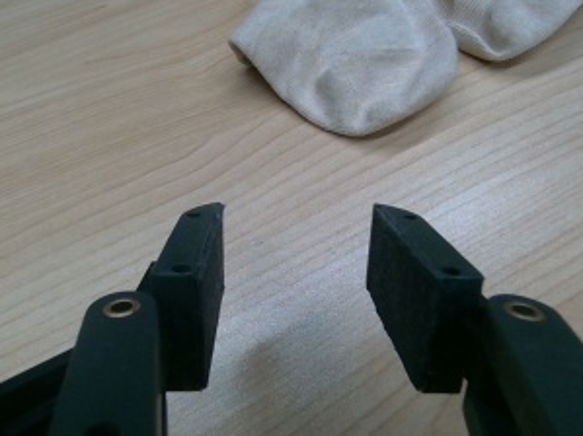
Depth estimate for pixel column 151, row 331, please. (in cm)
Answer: approx. 6.1 centimetres
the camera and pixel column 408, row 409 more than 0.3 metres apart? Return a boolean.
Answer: false
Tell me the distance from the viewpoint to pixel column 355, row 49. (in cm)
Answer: approx. 17.6 centimetres
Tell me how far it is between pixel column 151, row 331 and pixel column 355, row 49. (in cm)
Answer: approx. 15.1 centimetres
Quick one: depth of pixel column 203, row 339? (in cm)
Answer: approx. 7.5 centimetres
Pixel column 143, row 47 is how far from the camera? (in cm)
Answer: approx. 22.3 centimetres
